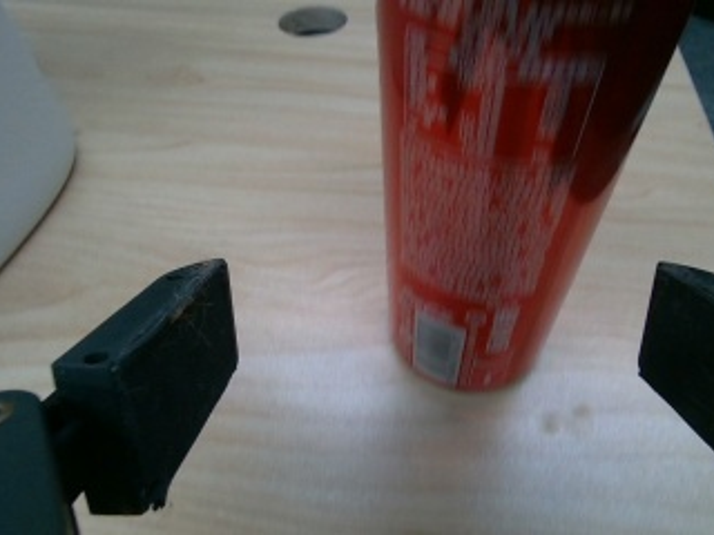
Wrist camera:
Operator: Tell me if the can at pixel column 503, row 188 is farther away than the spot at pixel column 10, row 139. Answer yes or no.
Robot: No.
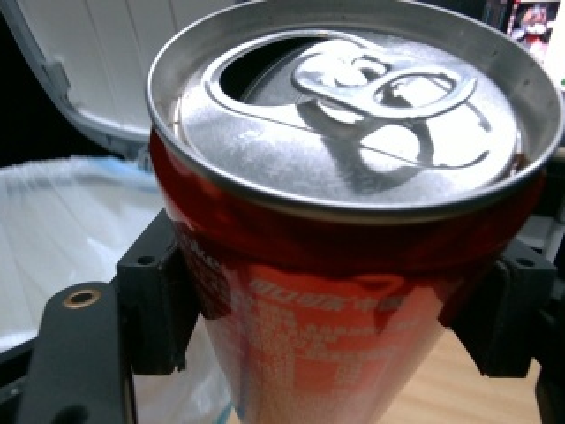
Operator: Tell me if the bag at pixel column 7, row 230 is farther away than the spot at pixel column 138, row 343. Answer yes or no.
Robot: Yes.
